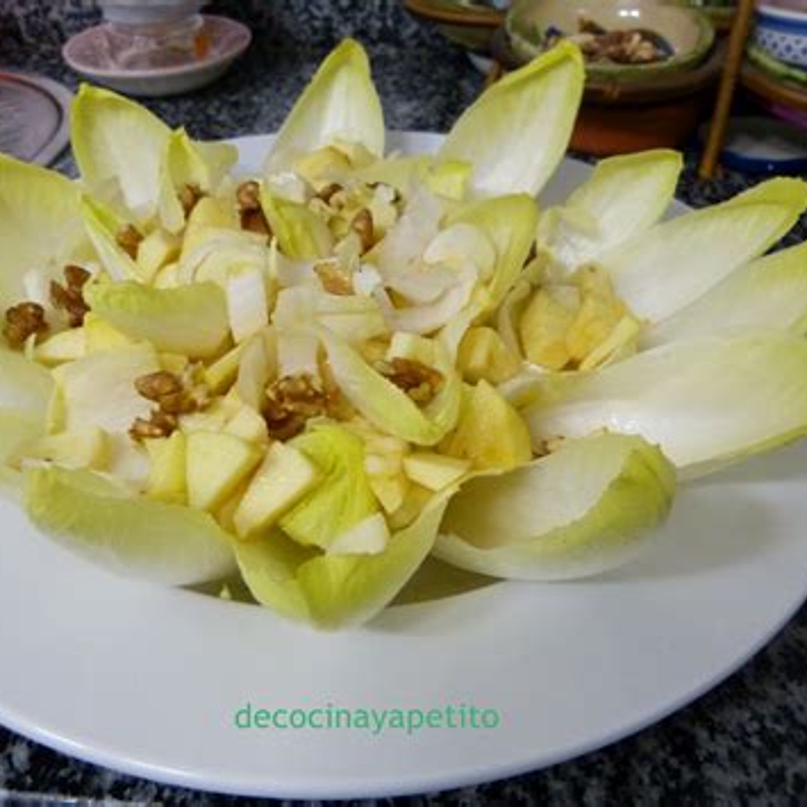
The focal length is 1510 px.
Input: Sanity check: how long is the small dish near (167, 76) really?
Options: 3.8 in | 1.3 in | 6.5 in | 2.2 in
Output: 3.8 in
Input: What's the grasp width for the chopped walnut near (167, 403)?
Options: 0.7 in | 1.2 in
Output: 0.7 in
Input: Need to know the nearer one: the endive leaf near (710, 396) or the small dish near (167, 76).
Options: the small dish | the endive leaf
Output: the endive leaf
